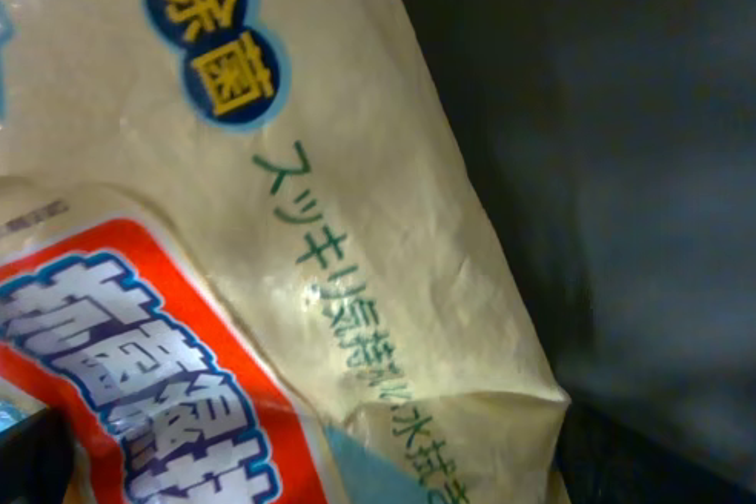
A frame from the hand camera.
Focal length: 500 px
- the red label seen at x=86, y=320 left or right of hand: Left
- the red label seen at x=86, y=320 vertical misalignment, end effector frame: 29 millimeters up
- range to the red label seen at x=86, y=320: 79 millimeters
